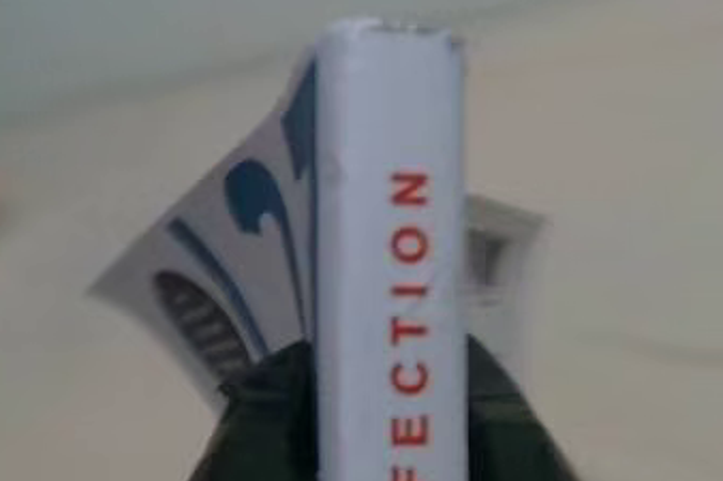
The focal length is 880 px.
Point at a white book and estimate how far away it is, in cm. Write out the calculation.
Pixel: (392, 176)
Endpoints: (320, 409), (466, 407)
Size in the image = sqrt((466 - 320)^2 + (409 - 407)^2) = 146 px
Physical size ≈ 1.2 cm
Depth = focal length * physical size / size in the image = 880 * 1.2 / 146 = 7.2 cm
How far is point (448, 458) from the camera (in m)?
0.07
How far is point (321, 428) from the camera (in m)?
0.07
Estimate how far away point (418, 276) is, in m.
0.07
